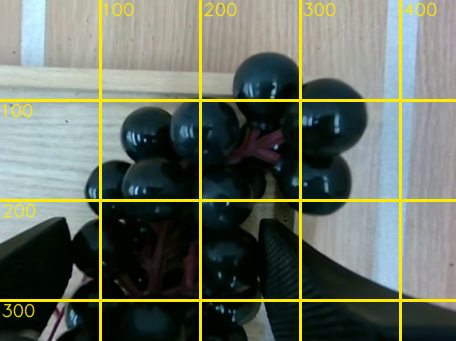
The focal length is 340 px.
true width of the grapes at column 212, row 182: 1.8 cm
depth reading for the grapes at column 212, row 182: 9.5 cm
